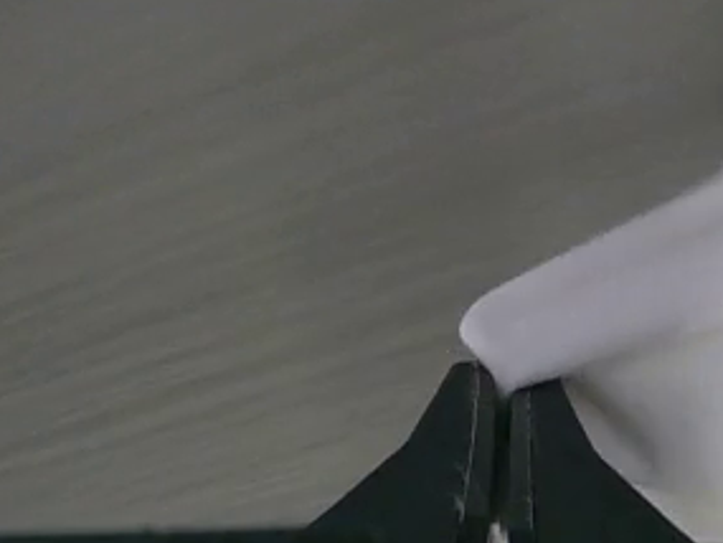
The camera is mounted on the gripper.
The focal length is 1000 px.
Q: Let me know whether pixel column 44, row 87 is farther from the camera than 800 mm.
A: No
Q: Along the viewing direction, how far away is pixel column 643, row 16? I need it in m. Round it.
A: 0.43 m
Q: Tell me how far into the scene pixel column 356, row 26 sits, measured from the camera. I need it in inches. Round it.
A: 19 in
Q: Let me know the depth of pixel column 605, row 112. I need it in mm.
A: 436 mm
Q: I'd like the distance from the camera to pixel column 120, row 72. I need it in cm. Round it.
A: 55 cm
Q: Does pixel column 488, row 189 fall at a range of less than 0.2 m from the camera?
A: No
